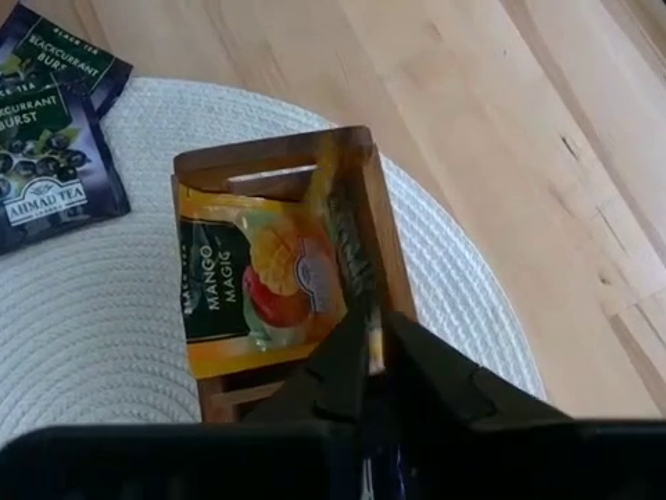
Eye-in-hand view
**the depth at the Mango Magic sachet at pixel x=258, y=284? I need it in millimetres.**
148 mm

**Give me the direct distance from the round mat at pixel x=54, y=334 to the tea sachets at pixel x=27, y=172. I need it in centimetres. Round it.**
7 cm

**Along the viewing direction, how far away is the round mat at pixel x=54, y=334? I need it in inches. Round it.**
8 in

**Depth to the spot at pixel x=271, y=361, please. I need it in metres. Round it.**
0.14 m

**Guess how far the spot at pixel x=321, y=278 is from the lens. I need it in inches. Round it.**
6 in

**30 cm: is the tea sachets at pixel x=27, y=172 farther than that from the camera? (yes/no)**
no

